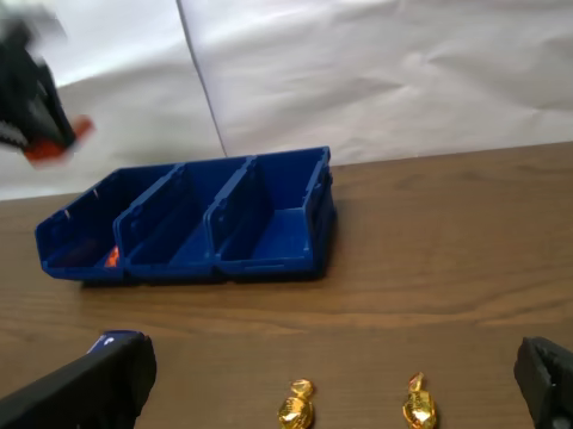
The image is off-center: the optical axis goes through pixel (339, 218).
Along the camera's axes (x right, y down, z forward), how many millimetres is the gold-wrapped candy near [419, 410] from the gripper's fingertips in x, in y, and in z? Make each value positive if it lies on that axis's positive side of the fingertips.

[49, 88, 141]

